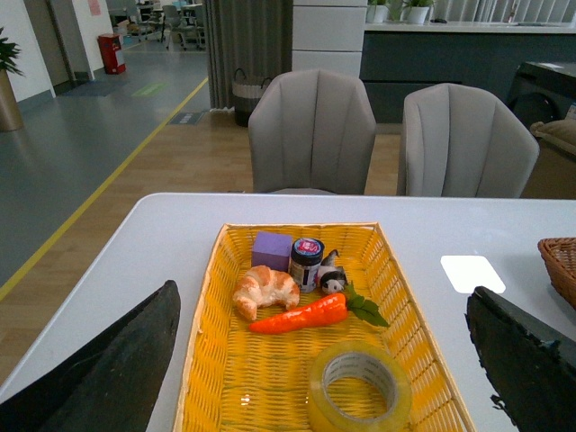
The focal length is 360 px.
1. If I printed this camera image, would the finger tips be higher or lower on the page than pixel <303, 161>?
lower
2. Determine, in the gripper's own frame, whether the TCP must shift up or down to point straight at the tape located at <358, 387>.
down
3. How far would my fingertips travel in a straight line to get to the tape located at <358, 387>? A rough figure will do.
39 cm
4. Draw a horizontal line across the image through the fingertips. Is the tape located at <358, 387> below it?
yes
